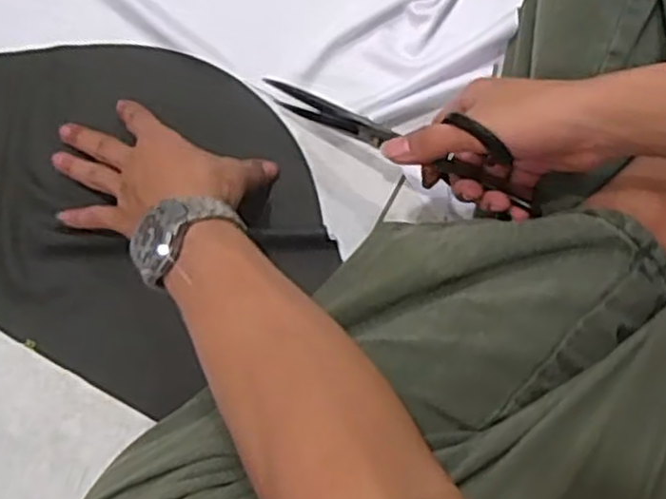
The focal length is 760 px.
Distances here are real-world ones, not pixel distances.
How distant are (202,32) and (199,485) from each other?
15.15 inches

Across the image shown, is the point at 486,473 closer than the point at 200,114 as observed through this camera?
Yes

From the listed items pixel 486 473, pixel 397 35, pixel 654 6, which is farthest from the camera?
pixel 397 35

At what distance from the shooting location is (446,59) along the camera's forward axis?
0.602 metres

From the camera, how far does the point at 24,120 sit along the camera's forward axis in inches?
24.29

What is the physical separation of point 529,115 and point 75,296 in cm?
35.6

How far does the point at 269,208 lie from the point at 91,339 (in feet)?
0.534

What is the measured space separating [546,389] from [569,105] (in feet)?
0.548

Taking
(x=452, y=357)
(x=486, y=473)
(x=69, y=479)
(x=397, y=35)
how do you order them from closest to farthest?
(x=486, y=473)
(x=452, y=357)
(x=69, y=479)
(x=397, y=35)

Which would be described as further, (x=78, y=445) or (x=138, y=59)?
(x=138, y=59)

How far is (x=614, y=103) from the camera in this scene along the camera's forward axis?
42.4 cm

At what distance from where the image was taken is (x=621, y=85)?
1.389 feet

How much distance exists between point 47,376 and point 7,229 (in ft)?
0.383

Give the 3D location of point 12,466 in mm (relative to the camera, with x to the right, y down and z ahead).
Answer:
(-228, 156, 560)

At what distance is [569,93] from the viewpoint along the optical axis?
17.17 inches

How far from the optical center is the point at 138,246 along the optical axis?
460 millimetres

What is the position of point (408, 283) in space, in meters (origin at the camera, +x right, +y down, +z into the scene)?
(0.046, 0.021, 0.456)

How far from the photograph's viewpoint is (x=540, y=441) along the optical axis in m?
0.387

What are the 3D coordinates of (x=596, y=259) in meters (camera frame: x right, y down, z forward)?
(0.164, 0.006, 0.458)

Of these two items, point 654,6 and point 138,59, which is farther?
point 138,59

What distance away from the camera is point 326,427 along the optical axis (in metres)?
0.327

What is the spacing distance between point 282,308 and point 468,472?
127 millimetres

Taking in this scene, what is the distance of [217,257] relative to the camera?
0.425 metres
